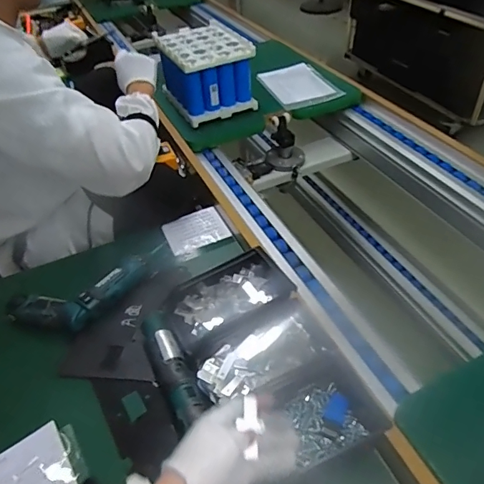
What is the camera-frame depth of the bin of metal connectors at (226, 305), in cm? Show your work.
Opposite edges: (173, 331), (275, 263)
True span across the view ~ 18.6 cm
Span in pixels = sqrt((275 - 173)**2 + (331 - 263)**2) = 123 px
Focal length ~ 430 px
Depth = focal length * true span / span in pixels = 430 * 18.6 / 123 = 65.0 cm
